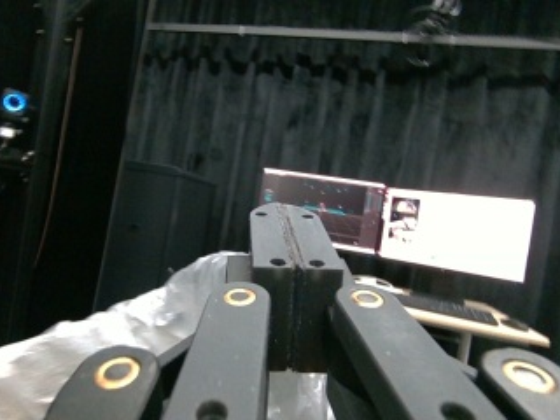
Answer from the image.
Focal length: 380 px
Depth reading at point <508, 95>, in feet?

6.6 ft.

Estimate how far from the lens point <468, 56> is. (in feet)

6.7 ft.

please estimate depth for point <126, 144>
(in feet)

4.7 ft.

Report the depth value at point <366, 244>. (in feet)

6.1 ft.

